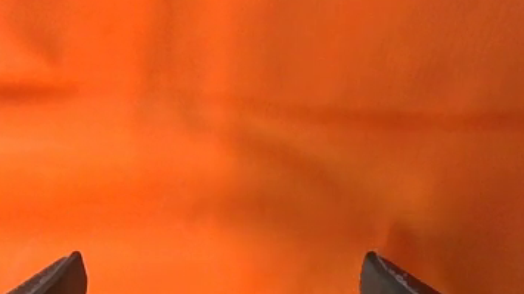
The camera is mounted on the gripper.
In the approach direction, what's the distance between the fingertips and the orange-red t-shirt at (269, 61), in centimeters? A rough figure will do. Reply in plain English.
About 6cm, forward only.
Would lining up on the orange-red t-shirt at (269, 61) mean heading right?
Yes
